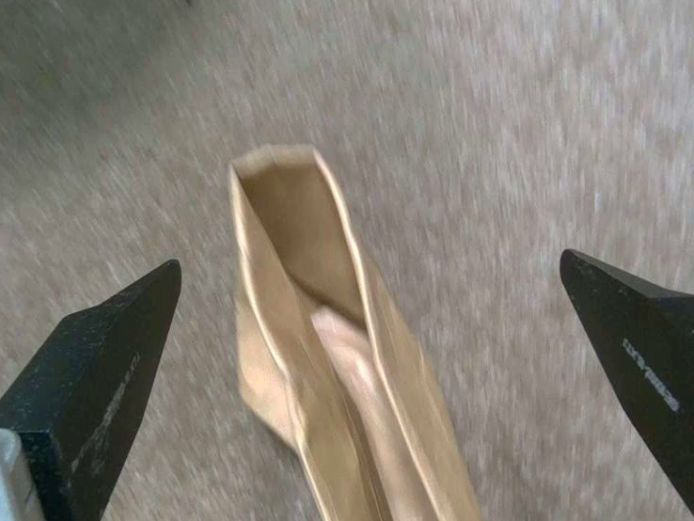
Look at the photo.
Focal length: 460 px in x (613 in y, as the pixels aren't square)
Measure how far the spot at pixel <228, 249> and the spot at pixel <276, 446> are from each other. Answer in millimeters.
About 82 millimeters.
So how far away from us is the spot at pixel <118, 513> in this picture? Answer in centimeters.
About 22.1 centimeters.
